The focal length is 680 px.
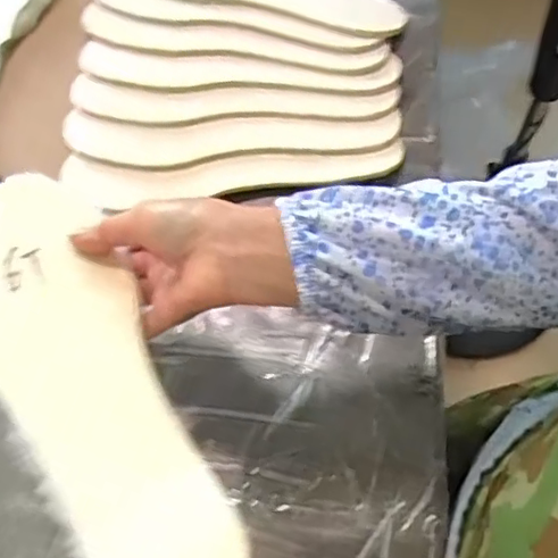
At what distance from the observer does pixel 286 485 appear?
0.46 metres

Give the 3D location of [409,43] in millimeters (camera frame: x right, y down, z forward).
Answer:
(115, -208, 607)

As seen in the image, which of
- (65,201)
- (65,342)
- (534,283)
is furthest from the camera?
(65,201)

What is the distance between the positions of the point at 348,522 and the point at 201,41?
41.7 centimetres

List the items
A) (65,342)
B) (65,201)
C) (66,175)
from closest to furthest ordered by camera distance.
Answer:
(65,342), (65,201), (66,175)

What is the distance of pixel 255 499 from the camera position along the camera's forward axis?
0.46m

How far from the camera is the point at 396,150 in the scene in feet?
1.81

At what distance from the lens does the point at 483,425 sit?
504 mm

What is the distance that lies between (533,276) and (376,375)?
0.18m

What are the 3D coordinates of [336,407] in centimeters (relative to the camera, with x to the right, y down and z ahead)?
(4.1, 9.1, 48.3)

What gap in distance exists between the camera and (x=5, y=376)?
36.0 cm

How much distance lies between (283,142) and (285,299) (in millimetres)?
246

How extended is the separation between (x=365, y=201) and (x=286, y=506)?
219mm

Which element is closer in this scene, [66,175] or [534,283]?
[534,283]

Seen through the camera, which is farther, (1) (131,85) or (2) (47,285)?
(1) (131,85)

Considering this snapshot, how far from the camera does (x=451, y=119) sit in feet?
3.93

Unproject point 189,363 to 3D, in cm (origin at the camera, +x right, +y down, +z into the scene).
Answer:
(-6.6, 6.2, 49.6)

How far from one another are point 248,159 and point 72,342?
242mm

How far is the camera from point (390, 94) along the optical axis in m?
0.58

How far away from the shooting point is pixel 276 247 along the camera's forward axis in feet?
1.16

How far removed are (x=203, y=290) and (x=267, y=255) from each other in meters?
0.04

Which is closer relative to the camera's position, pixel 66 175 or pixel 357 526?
pixel 357 526

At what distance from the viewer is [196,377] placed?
49.5 cm
